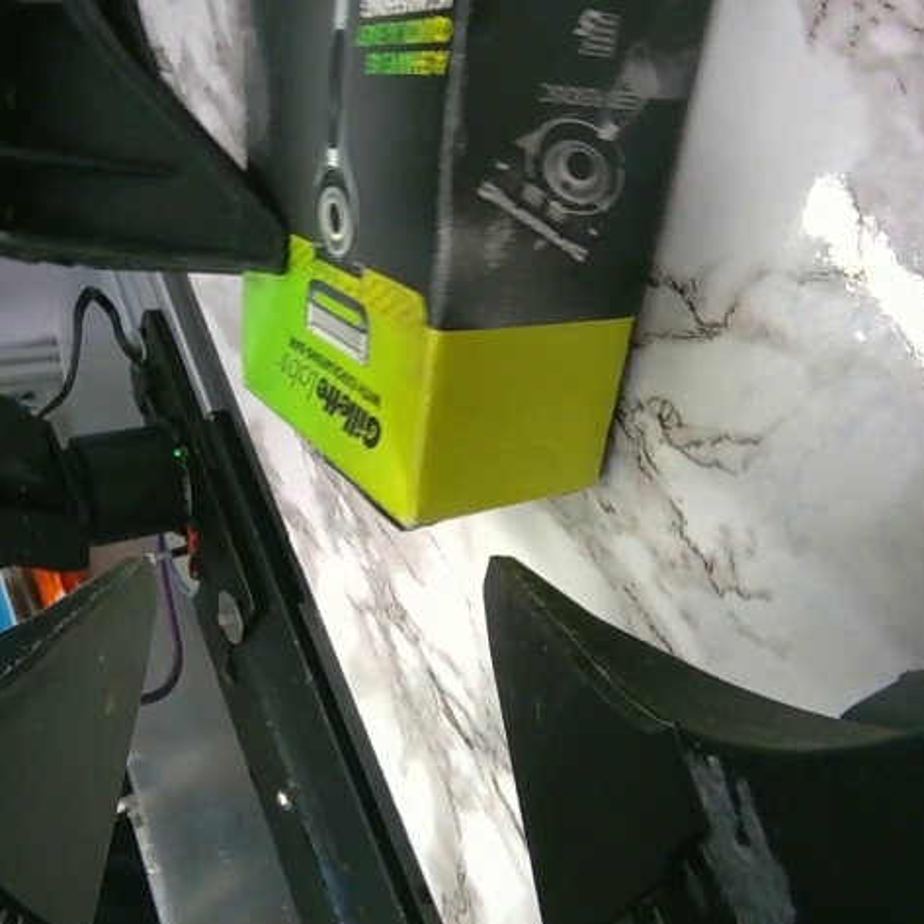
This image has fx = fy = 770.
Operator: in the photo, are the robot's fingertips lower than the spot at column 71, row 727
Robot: No.
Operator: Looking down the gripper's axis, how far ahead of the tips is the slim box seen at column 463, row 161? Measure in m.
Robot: The forward distance from the fingertips along the gripper's axis to the slim box seen at column 463, row 161 is 0.050 meters.
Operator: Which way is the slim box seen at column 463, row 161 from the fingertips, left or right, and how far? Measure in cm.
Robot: Relative to the jaws, the side-to-side position of the slim box seen at column 463, row 161 is 2.7 centimeters to the right.
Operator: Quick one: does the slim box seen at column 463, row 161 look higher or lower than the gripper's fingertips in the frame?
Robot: The slim box seen at column 463, row 161 is higher in the frame.
